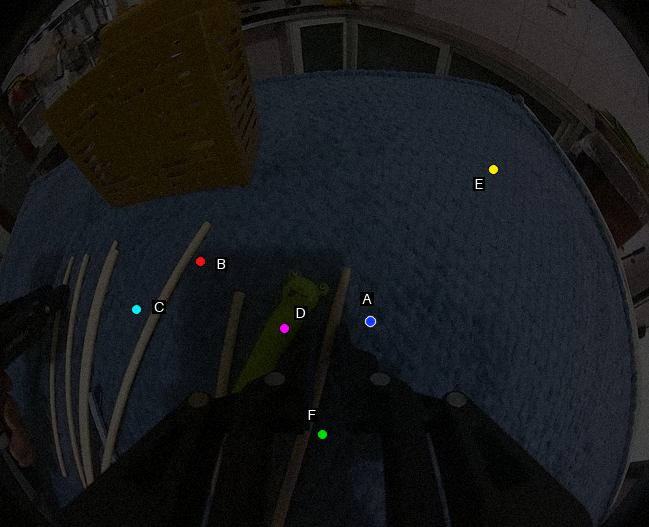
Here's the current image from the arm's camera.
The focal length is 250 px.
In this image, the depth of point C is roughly thirteen centimetres.
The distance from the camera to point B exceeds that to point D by three centimetres.
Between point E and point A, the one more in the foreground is point A.
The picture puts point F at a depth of ten centimetres.
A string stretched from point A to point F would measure six centimetres.
